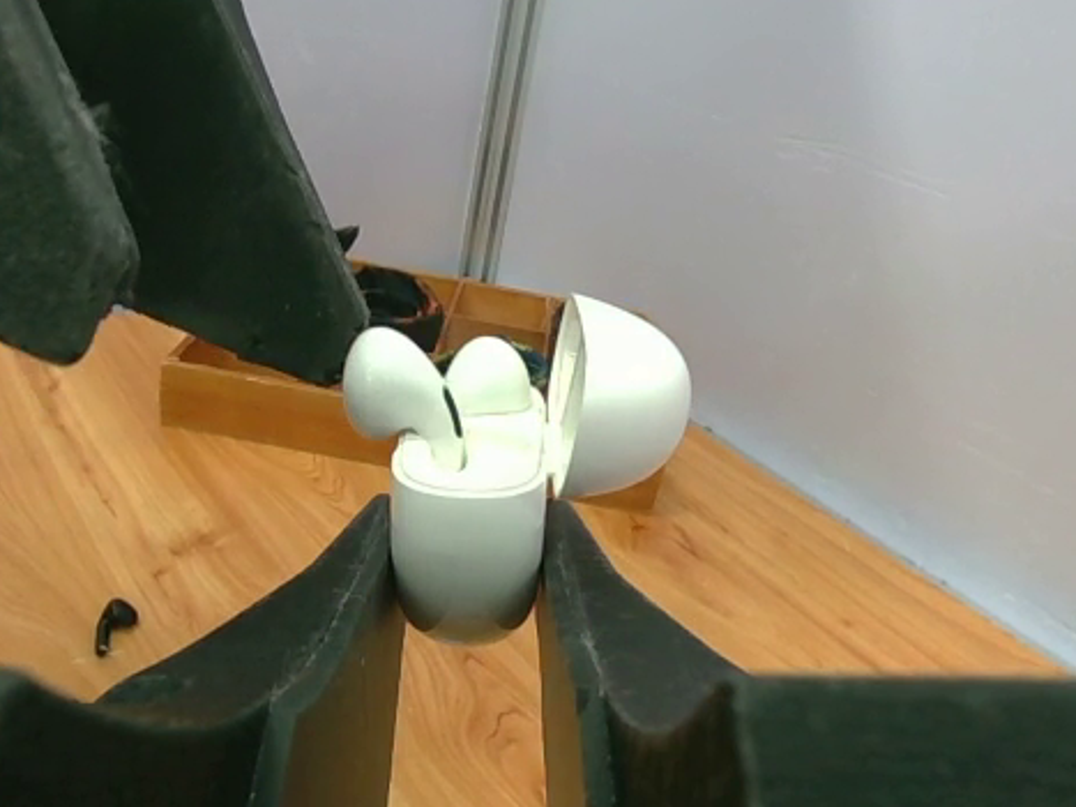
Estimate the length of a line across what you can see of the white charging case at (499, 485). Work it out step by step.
Actual size ≈ 4.9 cm
Edges: (400, 597), (647, 322)
Apparent size = sqrt((647 - 400)^2 + (597 - 322)^2) = 370 px
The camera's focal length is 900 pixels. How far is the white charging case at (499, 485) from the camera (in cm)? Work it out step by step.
Depth = focal length * actual size / apparent size = 900 * 4.9 / 370 = 11.9 cm
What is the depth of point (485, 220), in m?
0.972
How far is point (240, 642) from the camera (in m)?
0.087
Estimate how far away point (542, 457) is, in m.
0.116
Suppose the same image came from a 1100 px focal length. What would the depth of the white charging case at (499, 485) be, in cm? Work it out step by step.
Depth = focal length * actual size / apparent size = 1100 * 4.9 / 370 = 14.6 cm
